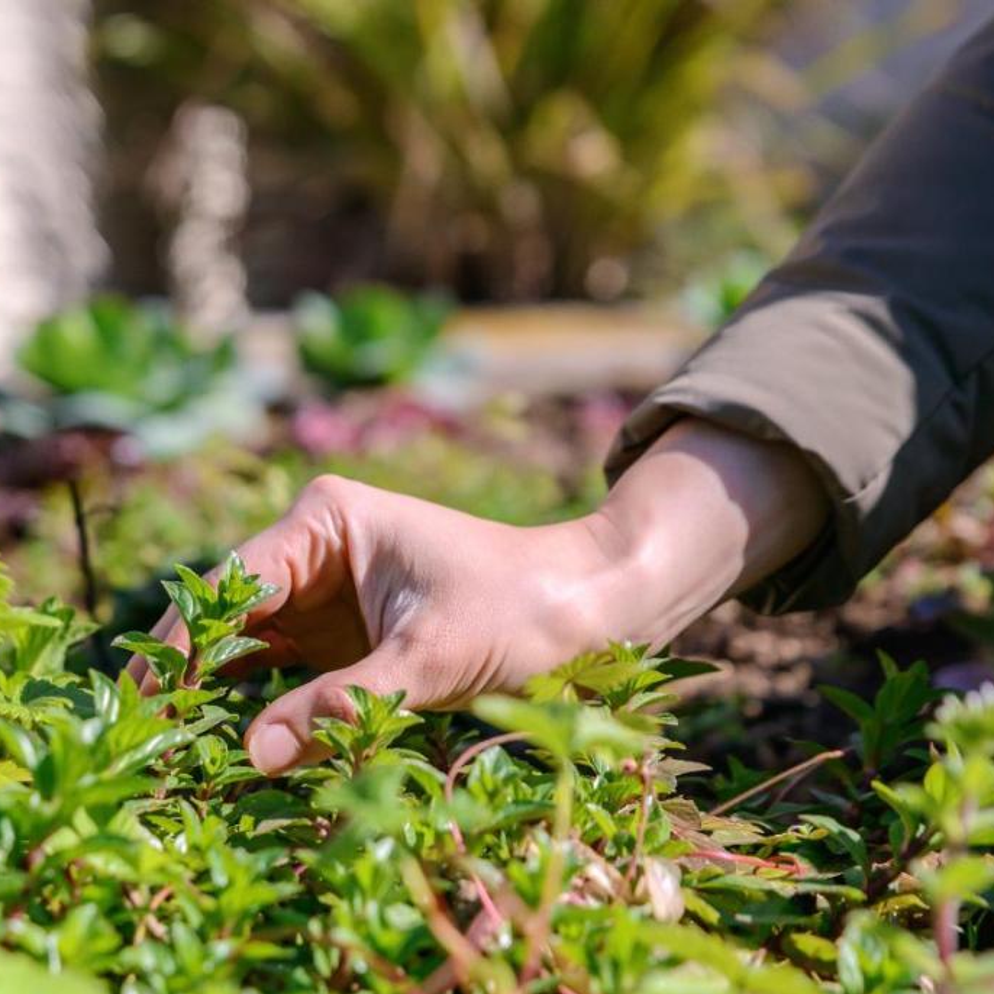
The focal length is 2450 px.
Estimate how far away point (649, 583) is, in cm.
73.8
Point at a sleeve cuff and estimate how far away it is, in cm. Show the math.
Pixel: (741, 416)
Endpoints: (655, 391), (855, 584)
Size in the image = sqrt((855 - 655)^2 + (584 - 391)^2) = 278 px
True size ≈ 9.0 cm
Distance from the camera = focal length * true size / size in the image = 2450 * 9.0 / 278 = 79.3 cm
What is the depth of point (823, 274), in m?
0.807
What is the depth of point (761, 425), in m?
0.762
